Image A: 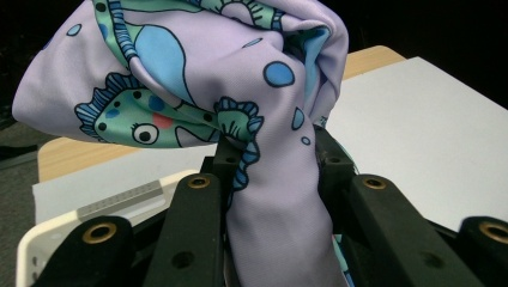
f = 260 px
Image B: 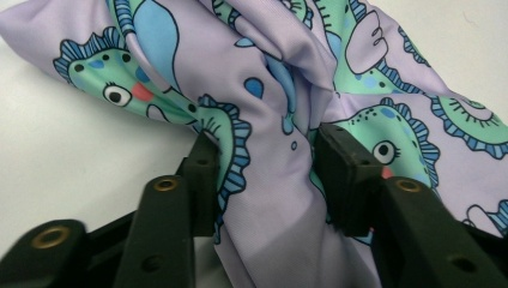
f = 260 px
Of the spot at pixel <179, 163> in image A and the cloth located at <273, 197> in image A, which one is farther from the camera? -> spot at pixel <179, 163> in image A
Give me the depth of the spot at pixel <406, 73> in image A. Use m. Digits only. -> 0.574
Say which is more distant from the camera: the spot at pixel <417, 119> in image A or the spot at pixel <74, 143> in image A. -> spot at pixel <417, 119> in image A
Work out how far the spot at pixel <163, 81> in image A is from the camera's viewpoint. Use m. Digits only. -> 0.089
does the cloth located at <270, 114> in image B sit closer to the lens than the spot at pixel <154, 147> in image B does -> yes
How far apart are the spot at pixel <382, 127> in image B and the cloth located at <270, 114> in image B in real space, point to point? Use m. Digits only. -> 0.041
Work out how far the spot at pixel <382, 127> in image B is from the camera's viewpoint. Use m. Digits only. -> 0.089
